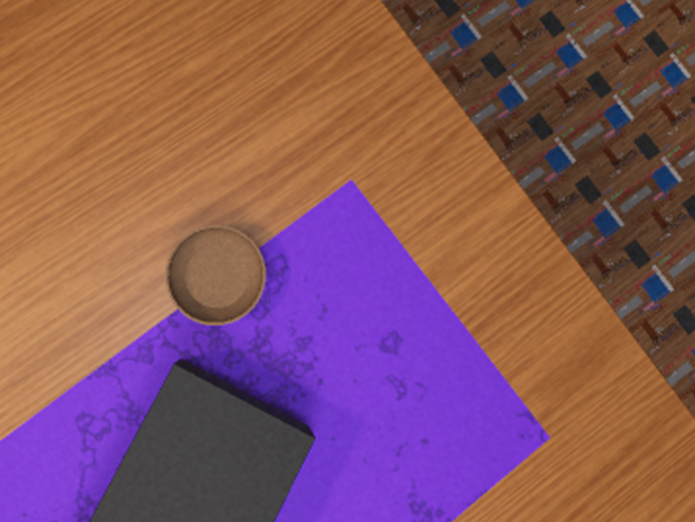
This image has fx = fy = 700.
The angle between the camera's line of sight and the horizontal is 81°.
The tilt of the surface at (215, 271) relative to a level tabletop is 0°.
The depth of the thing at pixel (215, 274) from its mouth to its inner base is 23mm.
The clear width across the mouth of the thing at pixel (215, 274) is 86mm.
